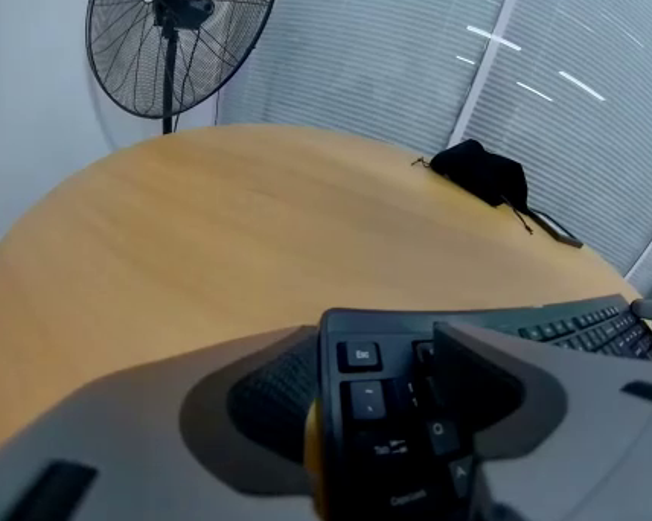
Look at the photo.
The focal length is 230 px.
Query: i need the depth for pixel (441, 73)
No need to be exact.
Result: 20 in.
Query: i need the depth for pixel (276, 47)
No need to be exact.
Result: 26 in.
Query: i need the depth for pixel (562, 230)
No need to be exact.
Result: 14 in.
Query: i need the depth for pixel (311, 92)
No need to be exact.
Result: 28 in.
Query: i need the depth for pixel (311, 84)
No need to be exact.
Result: 27 in.
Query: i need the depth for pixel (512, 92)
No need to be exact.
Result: 17 in.
